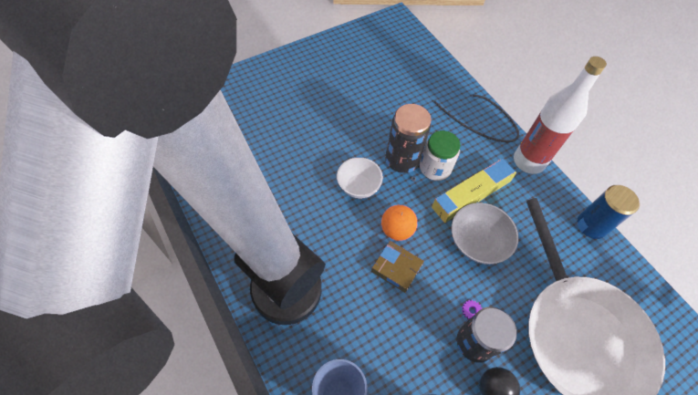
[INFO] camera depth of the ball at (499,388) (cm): 73.3
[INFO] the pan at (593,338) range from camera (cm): 83.9
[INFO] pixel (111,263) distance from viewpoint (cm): 27.4
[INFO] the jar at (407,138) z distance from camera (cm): 89.5
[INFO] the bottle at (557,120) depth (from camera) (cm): 87.1
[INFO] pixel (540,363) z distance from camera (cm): 77.8
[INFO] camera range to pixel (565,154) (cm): 183.0
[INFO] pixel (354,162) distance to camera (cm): 98.4
